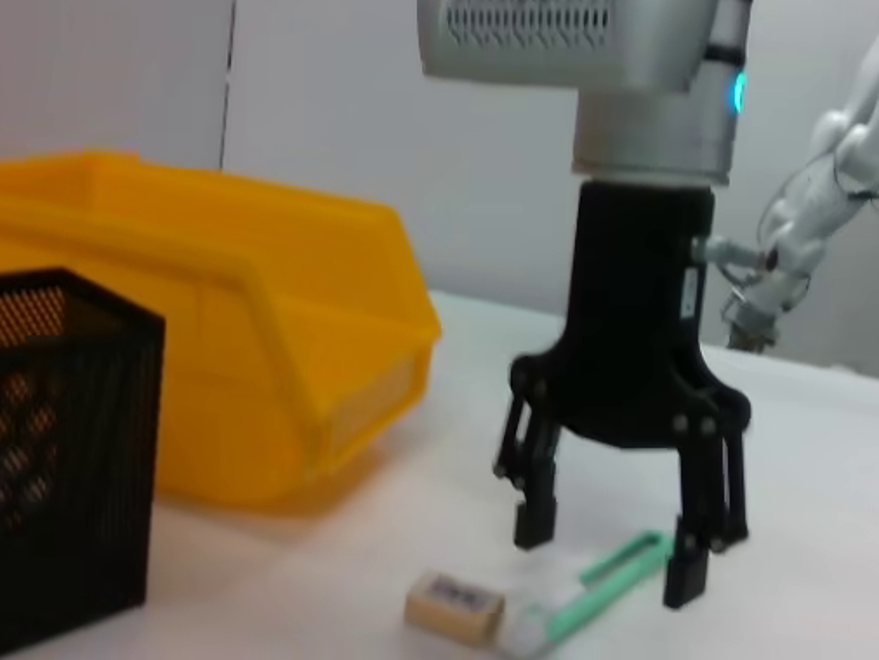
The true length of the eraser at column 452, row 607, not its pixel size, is 35mm.
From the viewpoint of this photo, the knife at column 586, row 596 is 408mm away.
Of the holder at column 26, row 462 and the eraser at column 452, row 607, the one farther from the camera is the eraser.
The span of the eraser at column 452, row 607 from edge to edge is 22mm.
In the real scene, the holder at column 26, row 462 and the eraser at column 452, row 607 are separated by 155mm, point to point.
